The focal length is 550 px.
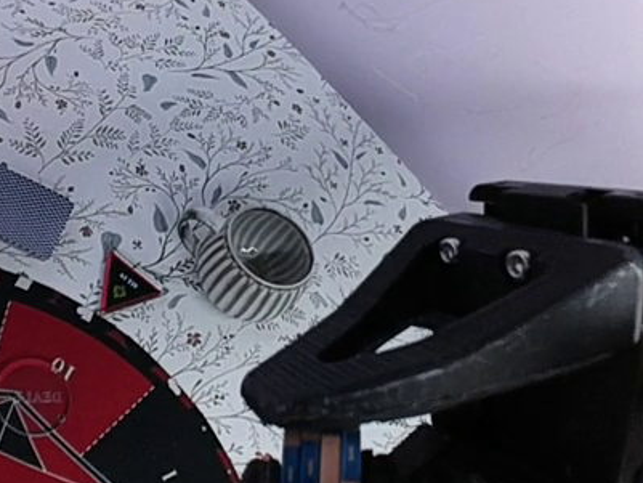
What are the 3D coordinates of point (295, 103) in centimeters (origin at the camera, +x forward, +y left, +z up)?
(72.2, 3.5, 18.6)

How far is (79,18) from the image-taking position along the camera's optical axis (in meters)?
0.583

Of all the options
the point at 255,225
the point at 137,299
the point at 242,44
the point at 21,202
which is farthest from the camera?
the point at 242,44

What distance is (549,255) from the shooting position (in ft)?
0.369

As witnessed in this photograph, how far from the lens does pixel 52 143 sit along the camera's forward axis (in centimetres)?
48.5

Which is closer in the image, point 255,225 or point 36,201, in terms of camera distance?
point 36,201

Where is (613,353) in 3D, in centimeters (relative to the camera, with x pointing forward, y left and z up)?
(10.2, -6.1, -2.4)

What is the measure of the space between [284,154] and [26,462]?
0.451 metres

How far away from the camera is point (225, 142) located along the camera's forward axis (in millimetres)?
615

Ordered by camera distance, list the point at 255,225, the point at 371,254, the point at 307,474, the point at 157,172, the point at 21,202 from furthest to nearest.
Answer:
the point at 371,254 → the point at 157,172 → the point at 255,225 → the point at 21,202 → the point at 307,474

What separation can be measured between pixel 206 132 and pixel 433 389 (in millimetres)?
555

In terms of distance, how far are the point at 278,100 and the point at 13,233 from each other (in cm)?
40.6

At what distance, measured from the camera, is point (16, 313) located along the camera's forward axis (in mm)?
390

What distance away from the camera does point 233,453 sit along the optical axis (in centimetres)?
43.8

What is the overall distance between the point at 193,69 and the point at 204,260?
295mm

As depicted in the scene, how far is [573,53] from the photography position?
2.115 ft

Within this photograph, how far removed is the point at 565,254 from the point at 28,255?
1.421ft

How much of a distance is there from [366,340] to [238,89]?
1.987 feet

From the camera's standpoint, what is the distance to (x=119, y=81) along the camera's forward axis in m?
0.572

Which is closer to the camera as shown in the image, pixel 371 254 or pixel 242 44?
pixel 371 254

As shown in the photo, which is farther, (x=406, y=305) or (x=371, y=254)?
(x=371, y=254)

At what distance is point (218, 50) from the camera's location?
0.694m

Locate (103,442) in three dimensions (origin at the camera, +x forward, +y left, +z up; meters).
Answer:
(0.381, 0.167, -0.157)
